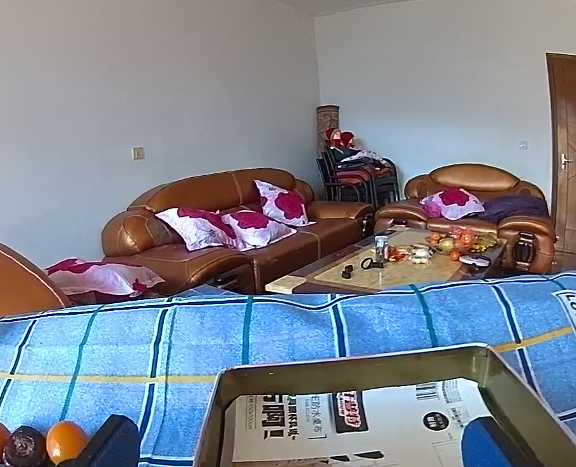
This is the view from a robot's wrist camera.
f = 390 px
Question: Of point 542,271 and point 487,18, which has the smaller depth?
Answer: Point 542,271

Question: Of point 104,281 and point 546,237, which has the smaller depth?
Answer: Point 104,281

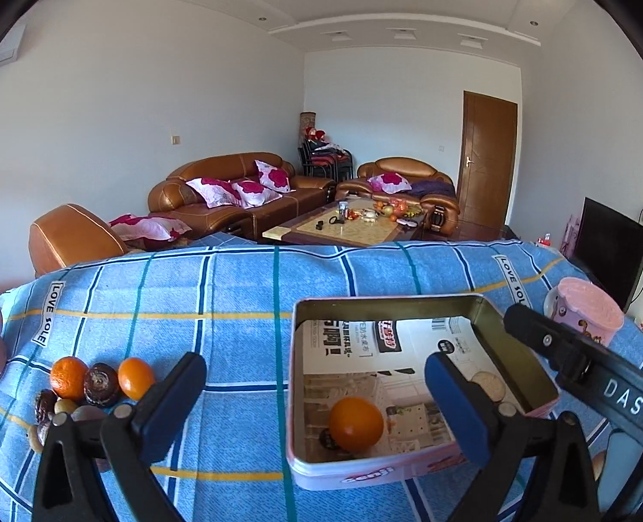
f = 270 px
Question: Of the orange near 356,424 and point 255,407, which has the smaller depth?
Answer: The orange near 356,424

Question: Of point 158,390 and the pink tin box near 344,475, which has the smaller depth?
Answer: Point 158,390

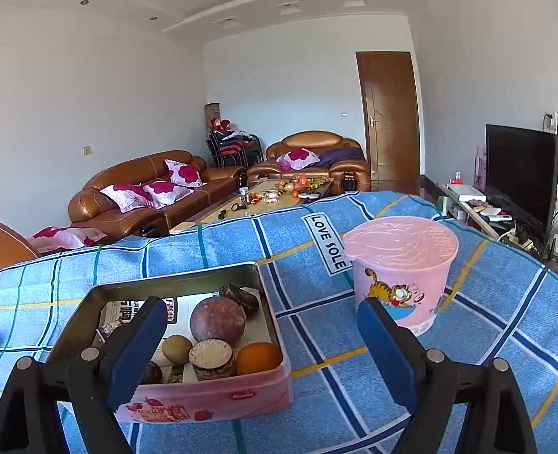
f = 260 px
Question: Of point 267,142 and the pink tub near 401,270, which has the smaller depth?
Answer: The pink tub near 401,270

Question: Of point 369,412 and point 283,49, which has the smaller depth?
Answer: Point 369,412

